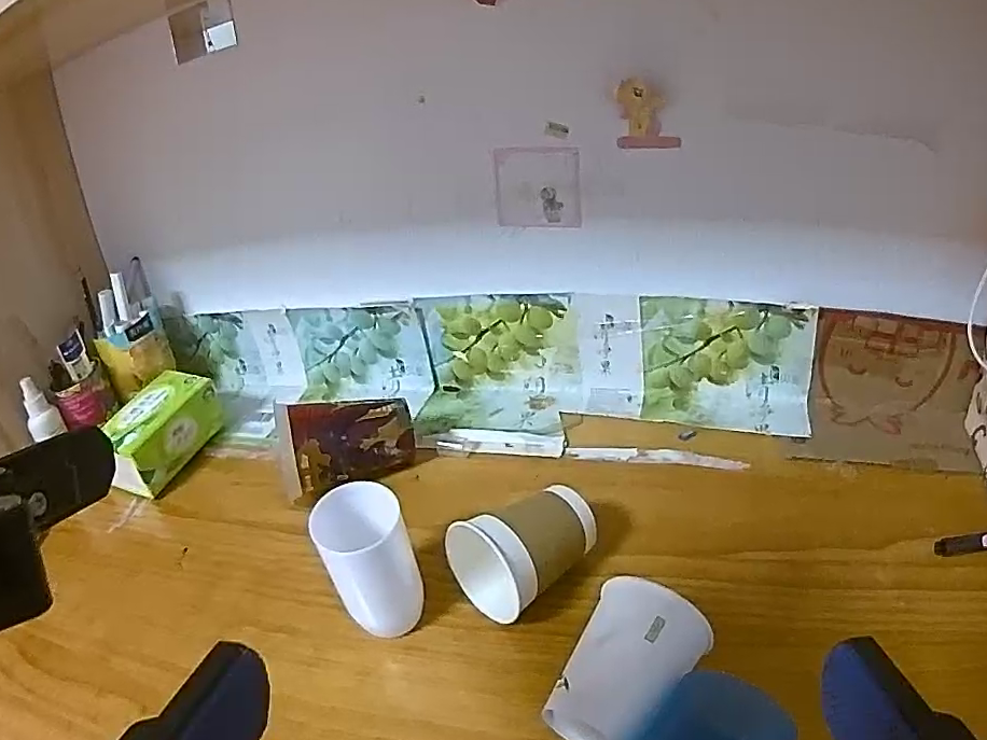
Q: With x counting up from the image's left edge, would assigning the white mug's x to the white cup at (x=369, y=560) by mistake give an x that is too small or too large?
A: Too large
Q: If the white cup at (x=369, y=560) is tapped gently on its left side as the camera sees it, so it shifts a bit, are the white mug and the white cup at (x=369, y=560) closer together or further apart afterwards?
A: Closer together
